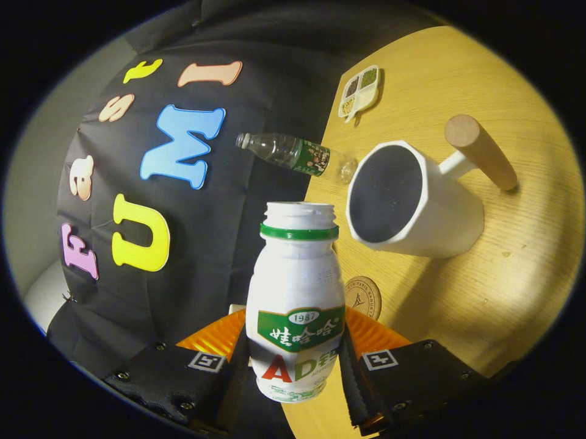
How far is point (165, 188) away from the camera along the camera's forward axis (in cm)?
59.6

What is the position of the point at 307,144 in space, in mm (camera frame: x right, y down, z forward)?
(25, -148, 320)

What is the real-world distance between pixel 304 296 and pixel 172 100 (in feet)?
2.838

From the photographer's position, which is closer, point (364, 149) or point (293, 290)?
point (293, 290)

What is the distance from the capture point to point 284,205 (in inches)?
3.63

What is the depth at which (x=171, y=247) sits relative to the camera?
0.631 metres

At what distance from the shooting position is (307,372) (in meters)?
0.087

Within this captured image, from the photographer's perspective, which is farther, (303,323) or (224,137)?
(224,137)

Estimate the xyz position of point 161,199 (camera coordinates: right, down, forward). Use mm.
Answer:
(-466, -88, 598)

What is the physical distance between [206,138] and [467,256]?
0.743m

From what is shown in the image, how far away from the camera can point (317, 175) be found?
355mm

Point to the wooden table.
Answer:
[511, 262]

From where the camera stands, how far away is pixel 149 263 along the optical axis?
620 millimetres

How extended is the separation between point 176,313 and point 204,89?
104.9 centimetres

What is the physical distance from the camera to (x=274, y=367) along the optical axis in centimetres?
8.5

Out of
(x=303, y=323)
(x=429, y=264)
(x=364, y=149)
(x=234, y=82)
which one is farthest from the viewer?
(x=234, y=82)

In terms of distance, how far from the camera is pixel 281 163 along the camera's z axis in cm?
32.6

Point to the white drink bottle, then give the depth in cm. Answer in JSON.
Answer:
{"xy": [296, 305], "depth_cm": 8.4}

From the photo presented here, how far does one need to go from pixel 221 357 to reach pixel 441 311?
0.182m
